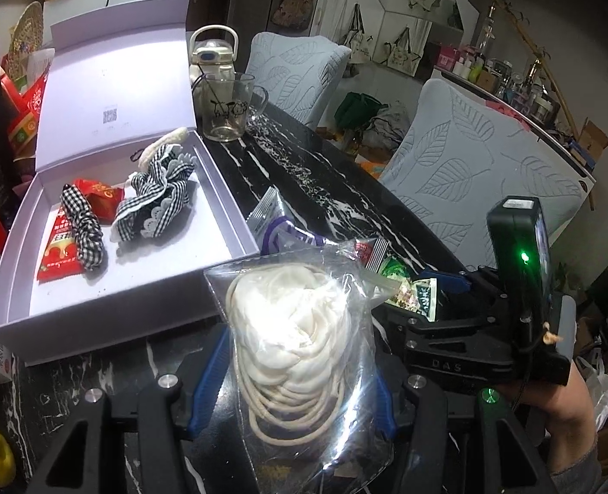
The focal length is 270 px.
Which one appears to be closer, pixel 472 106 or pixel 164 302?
pixel 164 302

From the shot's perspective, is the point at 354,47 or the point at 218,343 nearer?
the point at 218,343

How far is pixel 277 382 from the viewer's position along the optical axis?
0.097 m

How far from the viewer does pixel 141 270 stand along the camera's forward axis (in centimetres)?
20.2

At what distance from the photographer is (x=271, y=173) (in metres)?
0.355

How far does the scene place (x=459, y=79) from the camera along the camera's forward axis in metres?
1.168

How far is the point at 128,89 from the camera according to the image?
24.4 centimetres

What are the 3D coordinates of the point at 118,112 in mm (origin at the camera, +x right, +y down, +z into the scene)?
(-228, -173, 239)

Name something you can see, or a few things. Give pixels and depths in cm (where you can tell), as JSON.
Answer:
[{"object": "open lavender box", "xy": [221, 201], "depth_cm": 23.5}, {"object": "bottle", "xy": [213, 55], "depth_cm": 36.4}, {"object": "glass mug", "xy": [226, 107]}]

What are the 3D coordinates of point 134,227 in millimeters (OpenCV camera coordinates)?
(-154, -20, 205)

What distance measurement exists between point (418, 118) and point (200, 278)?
0.611 m

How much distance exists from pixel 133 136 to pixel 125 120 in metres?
0.030

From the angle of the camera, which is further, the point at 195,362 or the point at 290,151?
the point at 290,151

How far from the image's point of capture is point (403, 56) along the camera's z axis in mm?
1857

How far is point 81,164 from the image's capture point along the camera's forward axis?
0.737 feet

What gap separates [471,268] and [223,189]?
508 mm

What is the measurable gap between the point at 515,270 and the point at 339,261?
0.338 ft

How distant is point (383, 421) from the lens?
69 mm
